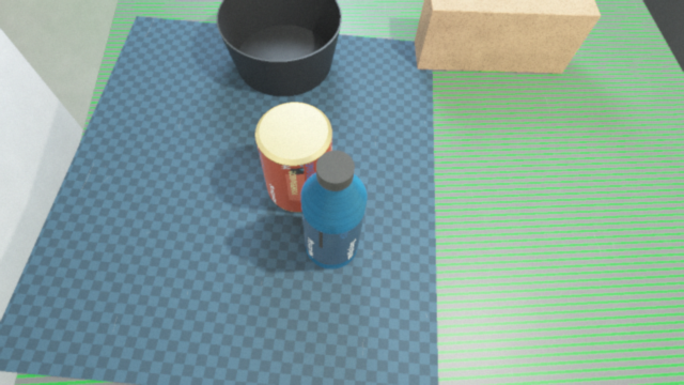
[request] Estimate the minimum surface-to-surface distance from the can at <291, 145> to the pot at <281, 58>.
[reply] 87 millimetres
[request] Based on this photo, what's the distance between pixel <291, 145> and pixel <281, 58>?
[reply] 244 millimetres
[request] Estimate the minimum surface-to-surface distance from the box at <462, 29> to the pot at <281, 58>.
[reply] 108 millimetres
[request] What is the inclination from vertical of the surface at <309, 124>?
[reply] 90 deg
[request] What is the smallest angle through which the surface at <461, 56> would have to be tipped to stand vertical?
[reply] 0 deg
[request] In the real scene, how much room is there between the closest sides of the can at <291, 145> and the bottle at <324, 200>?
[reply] 17 millimetres
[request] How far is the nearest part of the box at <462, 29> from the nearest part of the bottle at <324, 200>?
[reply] 258 millimetres
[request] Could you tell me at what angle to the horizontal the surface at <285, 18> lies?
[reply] 81 deg
